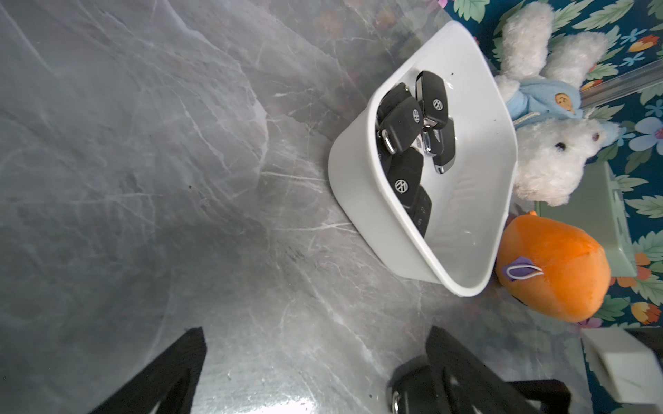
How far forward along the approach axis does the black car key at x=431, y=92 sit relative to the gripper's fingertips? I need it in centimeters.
21.5 cm

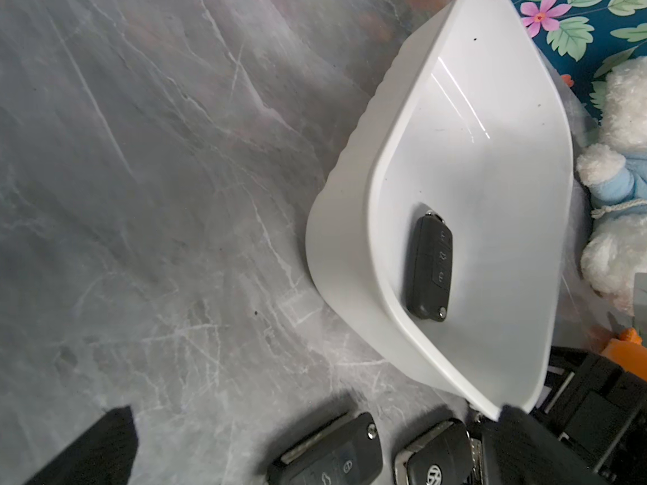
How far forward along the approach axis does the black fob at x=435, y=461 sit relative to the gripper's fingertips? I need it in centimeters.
7.4 cm

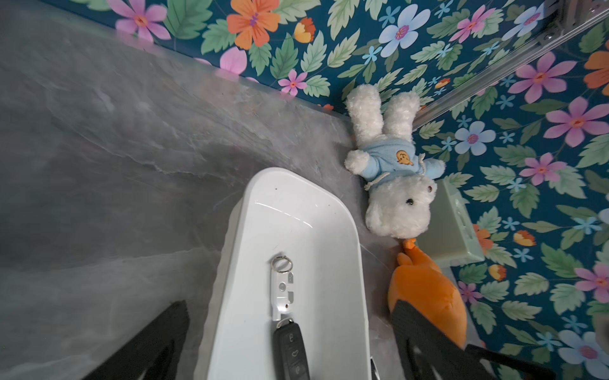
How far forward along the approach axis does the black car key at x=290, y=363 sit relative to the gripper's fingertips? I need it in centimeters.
4.9 cm

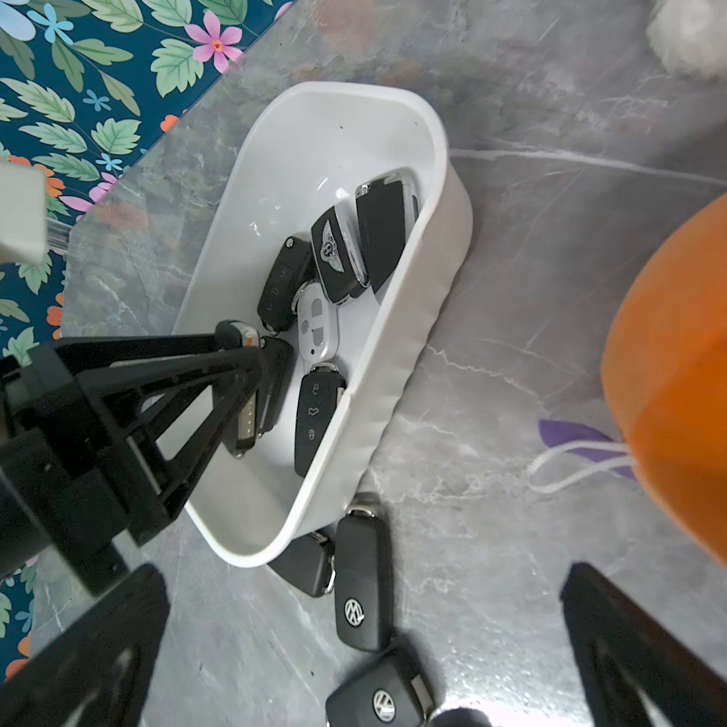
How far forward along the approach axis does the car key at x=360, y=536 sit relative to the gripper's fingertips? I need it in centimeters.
10.1 cm

